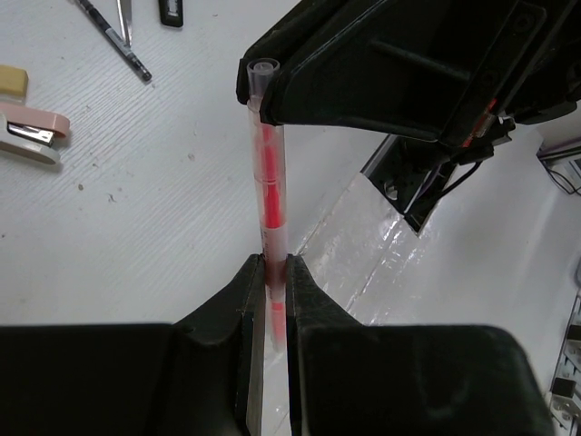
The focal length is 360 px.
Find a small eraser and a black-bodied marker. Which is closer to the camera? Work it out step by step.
Small eraser: pixel (19, 86), depth ≈ 30.3 cm
Black-bodied marker: pixel (93, 14), depth ≈ 34.5 cm
Compare the depths: 30.3 < 34.5
Closer: small eraser
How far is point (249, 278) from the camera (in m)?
0.112
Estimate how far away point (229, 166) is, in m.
0.392
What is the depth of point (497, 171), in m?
0.620
